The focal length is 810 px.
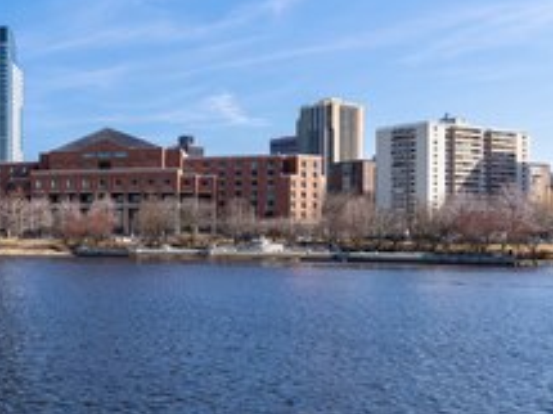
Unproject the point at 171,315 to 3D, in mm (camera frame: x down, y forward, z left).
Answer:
(7203, 53615, 7090)

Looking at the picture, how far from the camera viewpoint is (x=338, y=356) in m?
38.9

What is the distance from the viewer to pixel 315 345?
41.8 m

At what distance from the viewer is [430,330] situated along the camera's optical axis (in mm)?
48066

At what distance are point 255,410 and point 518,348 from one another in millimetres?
19029

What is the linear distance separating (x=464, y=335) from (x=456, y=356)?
716cm

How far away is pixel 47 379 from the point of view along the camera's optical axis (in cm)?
3206

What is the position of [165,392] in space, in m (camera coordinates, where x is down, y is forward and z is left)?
(6.86, 29.86, 4.14)

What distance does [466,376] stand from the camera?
112 ft

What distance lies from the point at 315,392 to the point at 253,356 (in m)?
7.88

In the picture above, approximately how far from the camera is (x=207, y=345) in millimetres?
40658

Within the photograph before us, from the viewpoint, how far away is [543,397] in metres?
30.4

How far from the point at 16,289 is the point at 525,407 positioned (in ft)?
177

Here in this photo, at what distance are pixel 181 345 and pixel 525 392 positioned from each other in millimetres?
16940

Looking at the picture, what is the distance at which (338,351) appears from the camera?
40355 mm

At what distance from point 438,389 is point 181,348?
13636mm

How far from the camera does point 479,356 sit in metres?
39.1

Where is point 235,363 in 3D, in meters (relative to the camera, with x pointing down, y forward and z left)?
(6.98, 35.96, 1.88)
